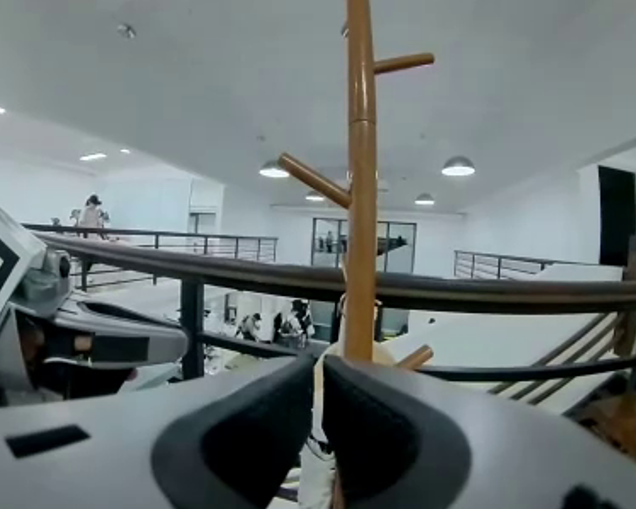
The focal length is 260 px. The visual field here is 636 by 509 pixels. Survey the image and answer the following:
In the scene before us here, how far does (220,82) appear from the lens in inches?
124.35

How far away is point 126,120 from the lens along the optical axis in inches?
146.54

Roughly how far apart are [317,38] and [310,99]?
117.2 centimetres

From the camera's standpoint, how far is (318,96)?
3.535 m

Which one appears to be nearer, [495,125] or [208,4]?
[208,4]

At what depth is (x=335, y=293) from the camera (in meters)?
0.598

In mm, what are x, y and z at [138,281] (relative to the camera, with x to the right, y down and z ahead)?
(-3057, 512, 3890)

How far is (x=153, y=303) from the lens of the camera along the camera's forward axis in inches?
142.21

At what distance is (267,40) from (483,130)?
374.2 centimetres

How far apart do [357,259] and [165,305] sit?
14.331ft

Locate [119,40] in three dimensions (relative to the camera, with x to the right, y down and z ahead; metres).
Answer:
(-2.529, -2.645, 2.110)

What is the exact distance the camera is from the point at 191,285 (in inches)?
27.89

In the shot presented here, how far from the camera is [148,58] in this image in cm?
252.2

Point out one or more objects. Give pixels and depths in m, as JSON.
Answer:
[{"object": "dark railing", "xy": [499, 291], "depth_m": 0.526}]

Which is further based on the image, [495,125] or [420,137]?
[420,137]

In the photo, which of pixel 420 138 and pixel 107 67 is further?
pixel 420 138

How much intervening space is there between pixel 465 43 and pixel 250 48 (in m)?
2.620

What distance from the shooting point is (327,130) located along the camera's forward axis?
14.568 ft
